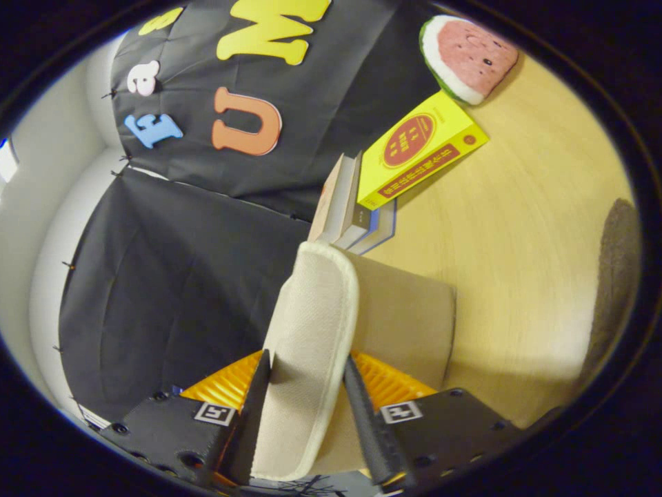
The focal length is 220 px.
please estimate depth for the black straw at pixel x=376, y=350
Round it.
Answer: I don't see a black straw.
Where in the image do you see the yellow book, and how far from the camera (in m)?
Answer: x=420, y=148, 0.30 meters
which is deeper the surface at x=180, y=355 or the surface at x=419, y=338
Answer: The surface at x=180, y=355.
Would you say the black cloth wall at pixel x=174, y=290 lies more than 0.7 meters from where the camera is? Return a boolean.
Answer: True
